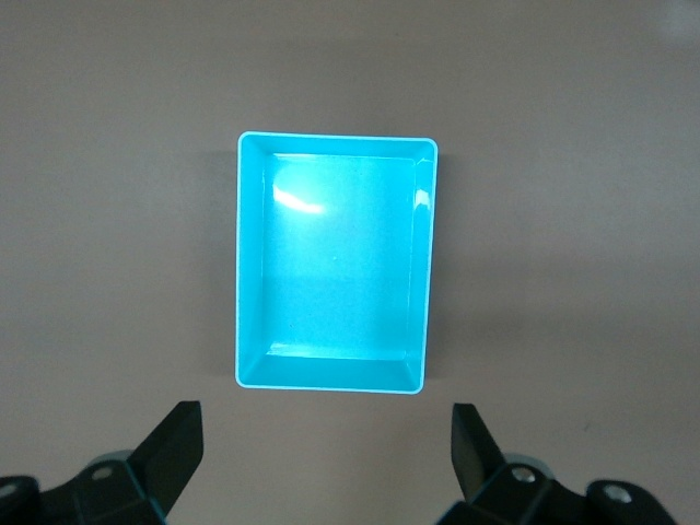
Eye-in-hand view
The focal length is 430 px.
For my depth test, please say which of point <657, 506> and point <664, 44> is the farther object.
point <664, 44>
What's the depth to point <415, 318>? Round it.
approx. 60 centimeters
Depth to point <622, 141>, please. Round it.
approx. 61 centimeters
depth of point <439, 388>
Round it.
approx. 64 centimeters
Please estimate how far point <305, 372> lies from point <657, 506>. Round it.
approx. 52 centimeters
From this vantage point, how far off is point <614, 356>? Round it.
approx. 64 centimeters
